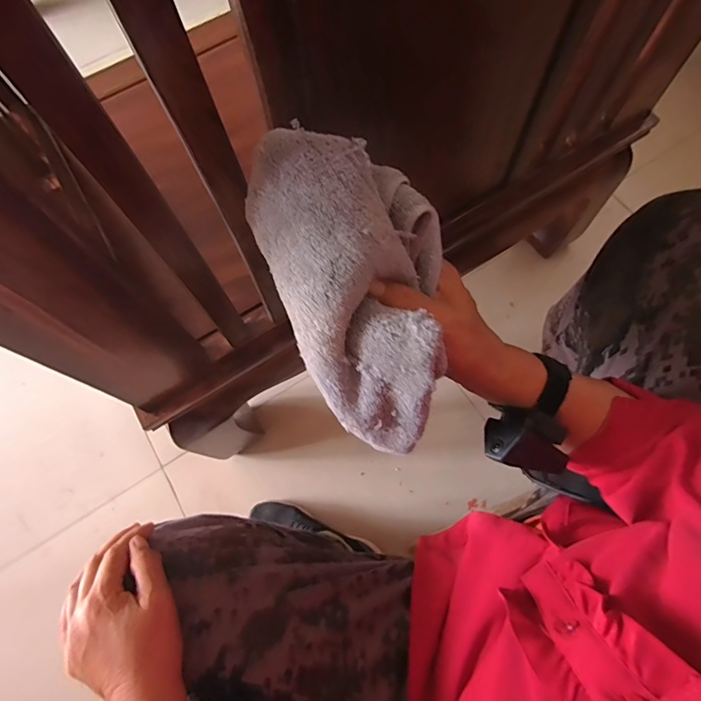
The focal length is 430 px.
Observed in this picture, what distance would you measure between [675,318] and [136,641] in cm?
54.6

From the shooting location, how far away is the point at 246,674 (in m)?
0.355

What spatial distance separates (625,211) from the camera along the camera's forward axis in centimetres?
105.0

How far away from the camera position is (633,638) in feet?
0.708

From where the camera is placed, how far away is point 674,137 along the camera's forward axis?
1.259m

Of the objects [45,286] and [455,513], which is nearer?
[45,286]

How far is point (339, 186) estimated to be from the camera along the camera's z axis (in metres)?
0.251

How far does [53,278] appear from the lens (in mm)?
312

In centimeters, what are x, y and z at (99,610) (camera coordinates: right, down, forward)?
(-18.8, 19.5, 32.5)

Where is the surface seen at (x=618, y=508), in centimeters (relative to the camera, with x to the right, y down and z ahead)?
(22.3, 13.2, 36.0)

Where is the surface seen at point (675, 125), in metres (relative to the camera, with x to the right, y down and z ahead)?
(0.939, -0.648, 1.249)

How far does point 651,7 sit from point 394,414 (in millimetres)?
536

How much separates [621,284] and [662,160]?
3.775 feet

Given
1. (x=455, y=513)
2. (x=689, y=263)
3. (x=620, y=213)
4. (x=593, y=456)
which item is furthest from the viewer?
(x=620, y=213)

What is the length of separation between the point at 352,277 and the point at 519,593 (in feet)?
0.877

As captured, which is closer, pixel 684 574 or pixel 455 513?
pixel 684 574

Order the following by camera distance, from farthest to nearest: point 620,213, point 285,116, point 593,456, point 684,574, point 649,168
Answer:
point 649,168 → point 620,213 → point 593,456 → point 285,116 → point 684,574

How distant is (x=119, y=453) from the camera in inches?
36.22

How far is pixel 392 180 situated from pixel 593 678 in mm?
291

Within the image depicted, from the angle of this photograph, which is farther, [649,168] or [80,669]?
[649,168]

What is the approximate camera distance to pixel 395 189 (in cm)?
27.1

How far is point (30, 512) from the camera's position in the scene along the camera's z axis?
90.1 cm

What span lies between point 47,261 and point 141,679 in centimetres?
30.3
